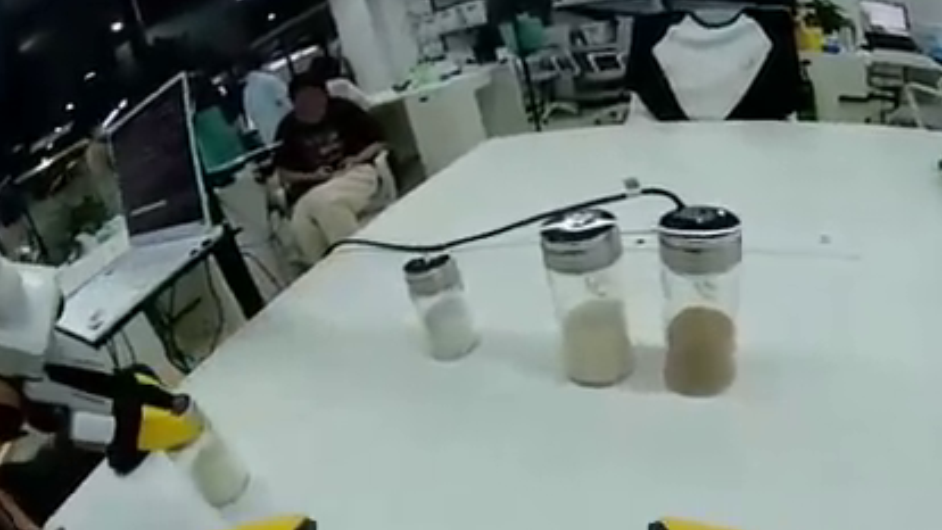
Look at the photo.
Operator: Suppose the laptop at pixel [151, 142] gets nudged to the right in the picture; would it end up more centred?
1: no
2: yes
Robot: 2: yes
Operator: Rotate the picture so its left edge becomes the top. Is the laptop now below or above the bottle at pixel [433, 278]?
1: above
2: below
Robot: 1: above
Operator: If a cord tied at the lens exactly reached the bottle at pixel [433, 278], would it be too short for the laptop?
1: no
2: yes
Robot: 2: yes
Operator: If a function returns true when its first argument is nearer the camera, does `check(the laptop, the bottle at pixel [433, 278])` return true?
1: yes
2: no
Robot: 2: no
